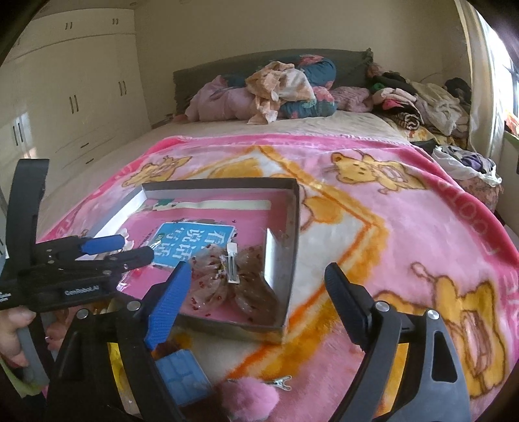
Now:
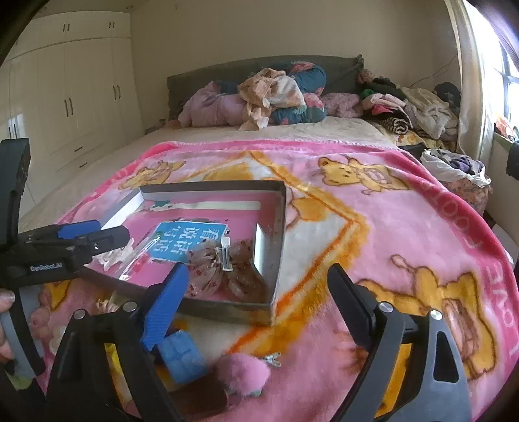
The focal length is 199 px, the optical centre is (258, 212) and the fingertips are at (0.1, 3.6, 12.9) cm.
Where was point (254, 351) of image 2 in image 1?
[262, 372]
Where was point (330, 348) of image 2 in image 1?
[345, 370]
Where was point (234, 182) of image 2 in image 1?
[242, 179]
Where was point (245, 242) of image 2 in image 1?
[253, 248]
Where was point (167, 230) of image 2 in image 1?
[170, 232]
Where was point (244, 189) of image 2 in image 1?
[253, 187]
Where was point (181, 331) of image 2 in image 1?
[182, 351]
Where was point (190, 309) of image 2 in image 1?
[192, 325]
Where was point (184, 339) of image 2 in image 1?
[186, 359]
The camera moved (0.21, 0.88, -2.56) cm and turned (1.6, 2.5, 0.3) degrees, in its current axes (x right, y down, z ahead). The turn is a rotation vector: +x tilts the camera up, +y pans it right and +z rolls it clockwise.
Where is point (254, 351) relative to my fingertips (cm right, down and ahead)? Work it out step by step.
Match in image 1: (262, 372)
Lens distortion: too large to triangulate
Depth ≈ 13.9 cm
Right of the camera ≈ -0.3 cm
Down from the camera ≈ 11.7 cm
From the fingertips = (right, down, depth) − fingertips = (-0.3, 11.7, 13.9) − (0.1, 3.6, 12.9) = (-0.4, 8.1, 1.0) cm
Between the fingers? no
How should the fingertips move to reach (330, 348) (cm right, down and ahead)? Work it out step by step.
Match in image 1: (345, 370)
Lens distortion: too large to triangulate
Depth ≈ 12.9 cm
Right of the camera ≈ 6.0 cm
Down from the camera ≈ 11.3 cm
From the fingertips = (right, down, depth) − fingertips = (6.0, 11.3, 12.9) − (0.1, 3.6, 12.9) = (5.9, 7.7, 0.0) cm
Between the fingers? no
